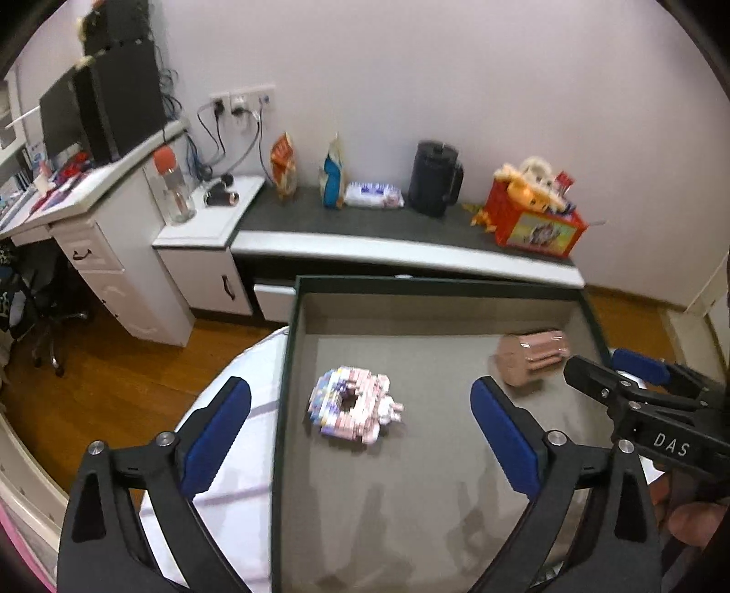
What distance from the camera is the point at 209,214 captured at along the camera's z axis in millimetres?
795

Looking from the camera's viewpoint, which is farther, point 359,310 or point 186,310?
point 186,310

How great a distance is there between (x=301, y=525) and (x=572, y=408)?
25.8 cm

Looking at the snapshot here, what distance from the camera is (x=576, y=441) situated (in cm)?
17.9

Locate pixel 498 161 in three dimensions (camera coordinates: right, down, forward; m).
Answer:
(0.501, -0.497, 0.827)

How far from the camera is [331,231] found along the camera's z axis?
0.81 metres

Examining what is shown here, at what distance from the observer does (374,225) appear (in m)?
0.84

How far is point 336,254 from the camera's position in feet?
2.48

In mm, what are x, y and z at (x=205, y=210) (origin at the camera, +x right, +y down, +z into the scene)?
(-510, -301, 808)

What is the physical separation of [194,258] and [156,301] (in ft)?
0.76

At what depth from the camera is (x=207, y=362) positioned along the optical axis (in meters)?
0.96

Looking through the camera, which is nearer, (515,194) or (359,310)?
(359,310)

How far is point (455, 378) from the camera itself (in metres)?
0.22

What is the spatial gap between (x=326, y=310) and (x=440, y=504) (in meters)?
0.18

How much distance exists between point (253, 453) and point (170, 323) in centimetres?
95.2

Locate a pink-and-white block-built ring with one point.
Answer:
(351, 407)

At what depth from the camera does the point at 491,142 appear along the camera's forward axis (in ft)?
2.55

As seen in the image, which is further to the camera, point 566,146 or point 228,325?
point 228,325
